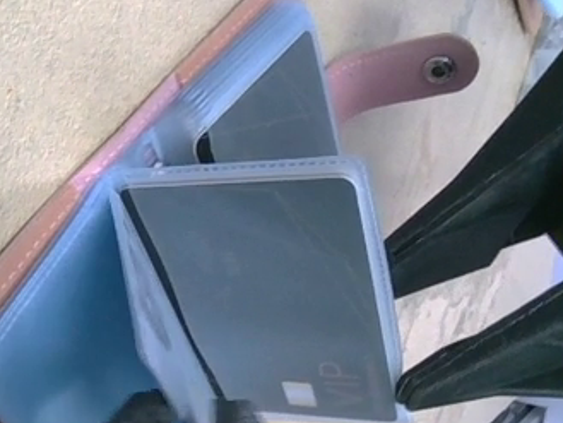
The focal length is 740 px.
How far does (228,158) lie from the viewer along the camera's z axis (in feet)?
0.603

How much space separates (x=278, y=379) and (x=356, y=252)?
50 millimetres

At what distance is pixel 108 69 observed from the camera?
16.5 centimetres

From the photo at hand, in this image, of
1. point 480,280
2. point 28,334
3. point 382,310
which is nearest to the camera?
point 28,334

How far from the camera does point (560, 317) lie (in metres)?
0.178

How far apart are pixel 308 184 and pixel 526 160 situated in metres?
0.075

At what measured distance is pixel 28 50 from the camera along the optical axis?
14.5cm

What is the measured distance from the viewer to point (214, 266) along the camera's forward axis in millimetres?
171

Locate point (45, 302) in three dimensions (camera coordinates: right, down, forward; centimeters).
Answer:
(-5.0, 1.9, 15.2)

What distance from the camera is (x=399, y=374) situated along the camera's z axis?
18.7 centimetres

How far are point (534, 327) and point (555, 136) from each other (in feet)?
0.165

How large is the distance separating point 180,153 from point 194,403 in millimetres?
66

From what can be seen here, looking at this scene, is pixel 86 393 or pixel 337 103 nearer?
pixel 86 393

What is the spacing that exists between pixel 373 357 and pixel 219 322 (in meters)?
0.039

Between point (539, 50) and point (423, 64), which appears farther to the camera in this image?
point (539, 50)

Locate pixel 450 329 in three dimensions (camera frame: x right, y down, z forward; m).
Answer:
(0.097, 0.069, 0.427)

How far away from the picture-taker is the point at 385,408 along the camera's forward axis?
0.191 metres

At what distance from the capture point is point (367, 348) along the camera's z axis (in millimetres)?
177

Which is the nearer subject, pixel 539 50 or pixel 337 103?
pixel 337 103

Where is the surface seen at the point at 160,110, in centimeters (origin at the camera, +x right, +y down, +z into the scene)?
(-2.9, -2.4, 17.8)

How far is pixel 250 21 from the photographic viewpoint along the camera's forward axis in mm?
209

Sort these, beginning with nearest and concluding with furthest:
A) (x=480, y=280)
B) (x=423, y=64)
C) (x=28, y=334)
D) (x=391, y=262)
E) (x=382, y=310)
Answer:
1. (x=28, y=334)
2. (x=382, y=310)
3. (x=391, y=262)
4. (x=423, y=64)
5. (x=480, y=280)
